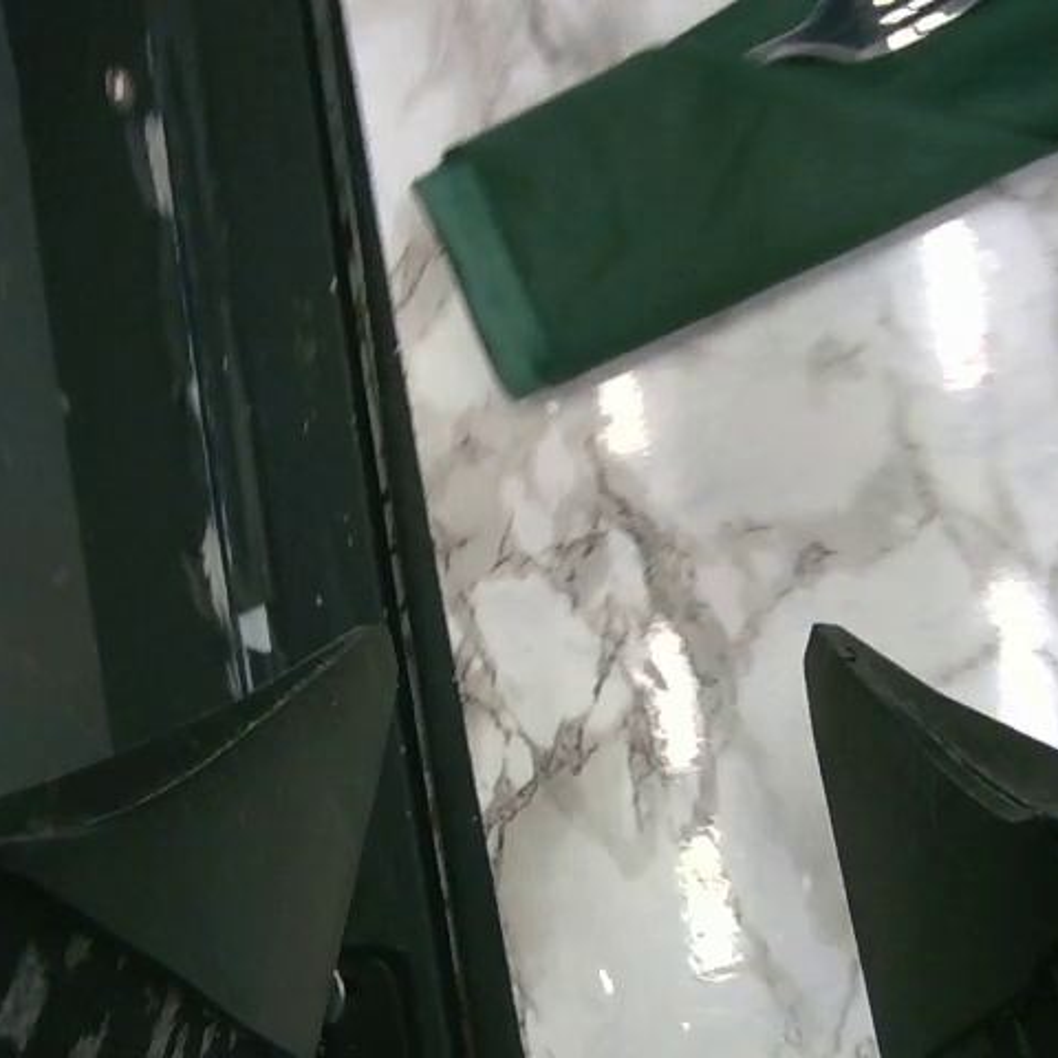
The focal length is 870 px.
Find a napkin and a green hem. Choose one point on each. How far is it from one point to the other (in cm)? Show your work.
Napkin: pixel (693, 177), depth ≈ 24.4 cm
Green hem: pixel (452, 197), depth ≈ 26.0 cm
Offset in the image plane ≈ 7.1 cm
Depth offset = 26.0 − 24.4 = 1.6 cm
Straight-line distance = √(offset in the image plane² + depth offset²) = √(7.1² + 1.6²) = 7.3 cm
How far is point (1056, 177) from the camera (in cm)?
24.1
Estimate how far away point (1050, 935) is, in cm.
6.4
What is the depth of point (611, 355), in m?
0.26
